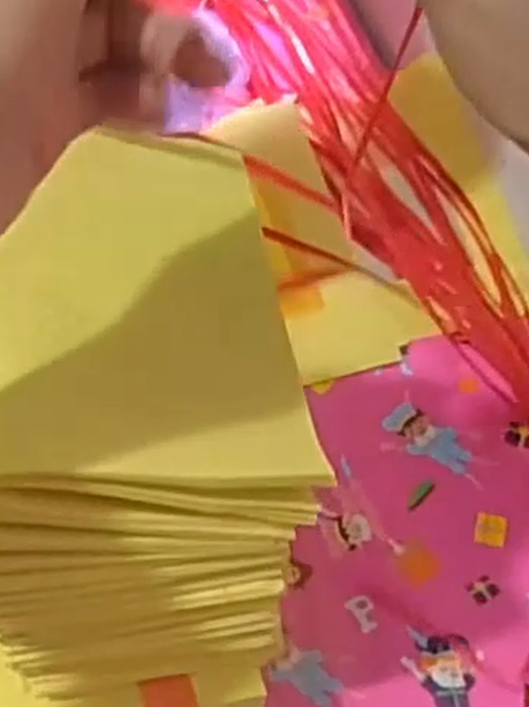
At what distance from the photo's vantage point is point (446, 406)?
633 millimetres

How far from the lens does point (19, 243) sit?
1.036 feet

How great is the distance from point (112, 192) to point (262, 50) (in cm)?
49.6

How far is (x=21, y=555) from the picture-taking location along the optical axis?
0.975ft

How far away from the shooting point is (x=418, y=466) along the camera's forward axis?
2.001 feet

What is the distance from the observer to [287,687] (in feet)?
1.711

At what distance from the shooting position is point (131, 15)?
0.251 meters

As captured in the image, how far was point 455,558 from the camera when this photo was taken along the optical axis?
22.65 inches

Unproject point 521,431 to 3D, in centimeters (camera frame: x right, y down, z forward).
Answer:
(16.1, 5.3, 62.2)

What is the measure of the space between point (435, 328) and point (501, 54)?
449 millimetres

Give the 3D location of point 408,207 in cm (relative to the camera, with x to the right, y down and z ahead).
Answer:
(10.1, -10.4, 72.1)

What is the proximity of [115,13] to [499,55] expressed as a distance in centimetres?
9.5

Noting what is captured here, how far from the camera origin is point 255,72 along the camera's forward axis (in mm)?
784

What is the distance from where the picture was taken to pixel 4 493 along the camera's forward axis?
263mm

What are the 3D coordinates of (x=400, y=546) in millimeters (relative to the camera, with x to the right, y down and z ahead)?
(82, 120, 578)

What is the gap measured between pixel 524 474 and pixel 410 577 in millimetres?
101
